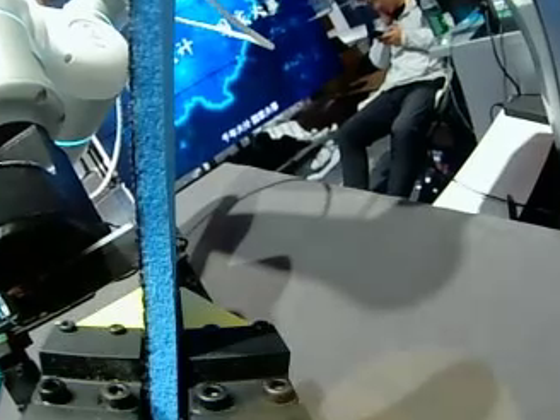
[INFO] the surface at 330,98 camera distance: 3.75m
[INFO] farther of the surface at 316,178 and the surface at 414,171: The surface at 316,178
[INFO] the surface at 200,60 minus the surface at 12,17 depth: 2.09m
[INFO] depth to the surface at 420,99: 1.47m
[INFO] d(the surface at 316,178, the surface at 200,60): 1.13m
